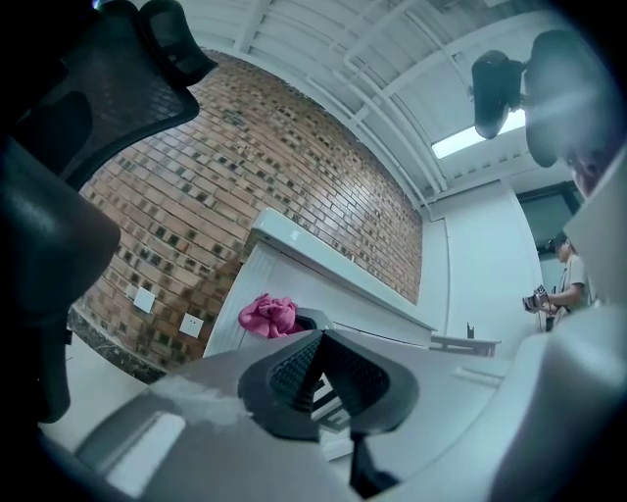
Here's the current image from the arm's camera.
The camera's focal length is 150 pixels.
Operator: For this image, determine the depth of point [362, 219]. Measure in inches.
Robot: 46.3 inches
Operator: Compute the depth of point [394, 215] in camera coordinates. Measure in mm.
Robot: 1498 millimetres
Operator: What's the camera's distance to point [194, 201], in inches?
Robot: 22.1 inches
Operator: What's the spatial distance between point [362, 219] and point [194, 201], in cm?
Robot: 114.2 centimetres
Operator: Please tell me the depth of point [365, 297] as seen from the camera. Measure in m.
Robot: 0.397 metres
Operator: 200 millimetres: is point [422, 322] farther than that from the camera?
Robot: Yes
